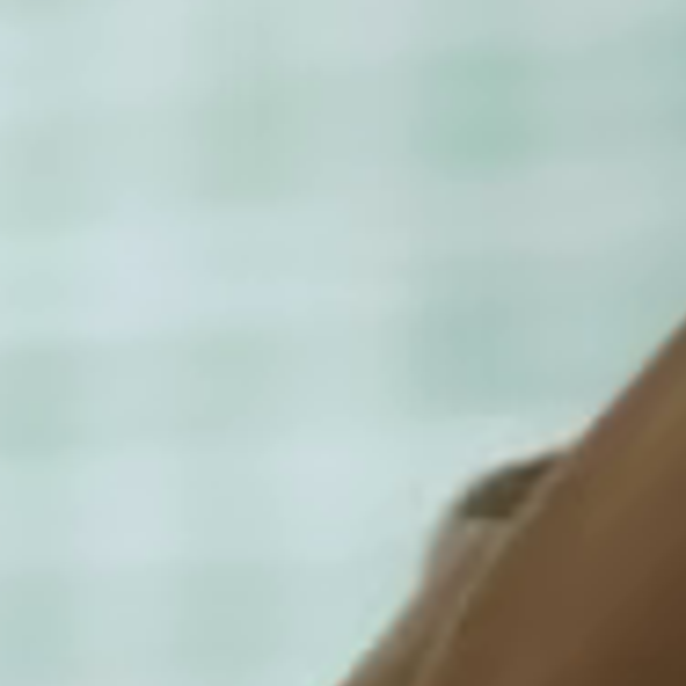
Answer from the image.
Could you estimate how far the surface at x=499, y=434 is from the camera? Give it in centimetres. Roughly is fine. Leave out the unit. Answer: 51
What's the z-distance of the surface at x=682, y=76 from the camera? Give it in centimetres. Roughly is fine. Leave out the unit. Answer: 50
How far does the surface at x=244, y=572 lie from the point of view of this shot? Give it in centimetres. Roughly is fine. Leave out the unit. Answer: 54
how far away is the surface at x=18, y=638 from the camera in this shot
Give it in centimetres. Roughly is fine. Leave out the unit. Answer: 57
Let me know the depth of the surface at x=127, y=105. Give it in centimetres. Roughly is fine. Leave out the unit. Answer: 57
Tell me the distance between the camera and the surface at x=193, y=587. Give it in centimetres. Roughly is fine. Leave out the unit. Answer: 55
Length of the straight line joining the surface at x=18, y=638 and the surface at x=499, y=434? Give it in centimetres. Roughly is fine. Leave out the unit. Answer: 19
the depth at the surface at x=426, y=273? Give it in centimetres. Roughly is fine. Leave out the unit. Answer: 52
